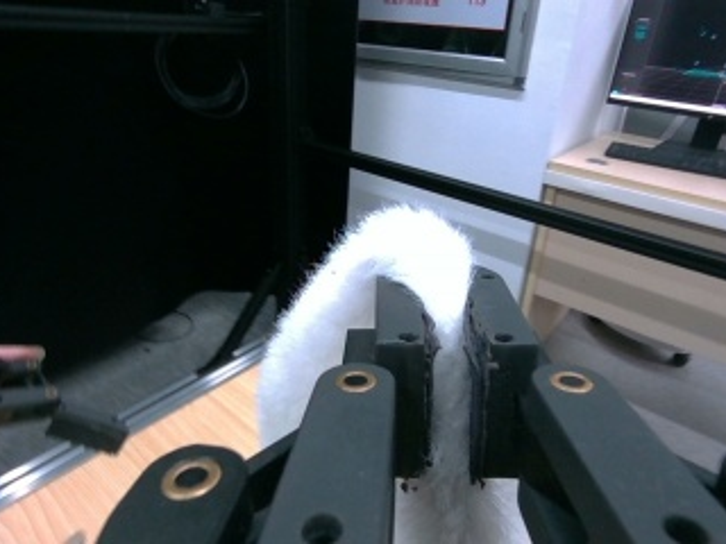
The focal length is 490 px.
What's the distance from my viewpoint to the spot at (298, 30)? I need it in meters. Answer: Approximately 1.268 m.
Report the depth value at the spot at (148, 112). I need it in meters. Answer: 1.372 m.
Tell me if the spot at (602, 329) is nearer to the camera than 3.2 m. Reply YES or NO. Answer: YES
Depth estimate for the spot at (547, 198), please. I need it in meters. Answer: Close to 1.307 m.
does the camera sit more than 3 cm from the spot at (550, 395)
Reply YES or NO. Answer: YES
